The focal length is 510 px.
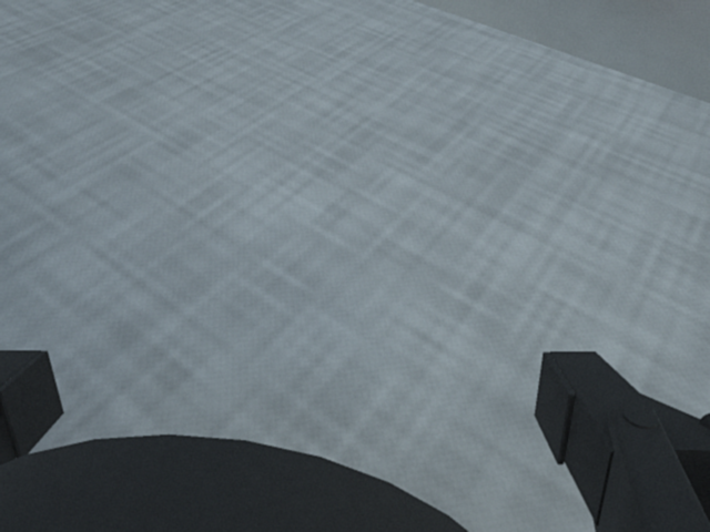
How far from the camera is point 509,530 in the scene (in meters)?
0.126

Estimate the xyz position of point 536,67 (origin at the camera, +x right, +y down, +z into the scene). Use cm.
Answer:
(9.9, -10.8, 27.8)

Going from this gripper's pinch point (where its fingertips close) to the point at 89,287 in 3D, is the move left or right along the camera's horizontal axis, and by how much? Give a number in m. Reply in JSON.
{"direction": "left", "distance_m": 0.074}

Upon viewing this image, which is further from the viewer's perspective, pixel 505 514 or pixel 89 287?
pixel 89 287

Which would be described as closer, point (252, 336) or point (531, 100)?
point (252, 336)

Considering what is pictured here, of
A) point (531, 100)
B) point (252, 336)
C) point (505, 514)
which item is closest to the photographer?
point (505, 514)

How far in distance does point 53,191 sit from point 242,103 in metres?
0.090

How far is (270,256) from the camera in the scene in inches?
7.06

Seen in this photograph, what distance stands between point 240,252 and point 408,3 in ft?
0.745

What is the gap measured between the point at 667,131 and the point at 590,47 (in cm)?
197.2

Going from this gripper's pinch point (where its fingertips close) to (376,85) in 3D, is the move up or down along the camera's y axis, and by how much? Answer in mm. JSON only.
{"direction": "up", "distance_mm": 114}

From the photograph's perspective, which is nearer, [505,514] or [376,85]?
[505,514]

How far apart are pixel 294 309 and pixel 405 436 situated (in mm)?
53

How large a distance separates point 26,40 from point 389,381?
26.5 cm

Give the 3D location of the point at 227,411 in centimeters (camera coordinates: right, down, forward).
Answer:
(-3.5, 4.0, 14.2)

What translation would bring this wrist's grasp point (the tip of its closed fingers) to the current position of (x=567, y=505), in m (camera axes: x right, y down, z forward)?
(0.066, 0.037, 0.027)

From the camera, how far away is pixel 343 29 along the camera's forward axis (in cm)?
29.5

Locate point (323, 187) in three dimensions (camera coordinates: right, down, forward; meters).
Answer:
(-0.013, -0.031, 0.205)

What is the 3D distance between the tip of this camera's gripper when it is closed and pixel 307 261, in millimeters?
80

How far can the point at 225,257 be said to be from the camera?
17.8 centimetres

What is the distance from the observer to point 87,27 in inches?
11.03

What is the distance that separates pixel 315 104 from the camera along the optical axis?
243 millimetres

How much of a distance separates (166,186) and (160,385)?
87 mm

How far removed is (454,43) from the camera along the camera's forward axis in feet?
0.954

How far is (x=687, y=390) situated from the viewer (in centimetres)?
15.4

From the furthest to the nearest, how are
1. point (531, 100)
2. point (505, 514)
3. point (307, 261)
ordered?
point (531, 100) → point (307, 261) → point (505, 514)

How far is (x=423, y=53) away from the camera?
281mm
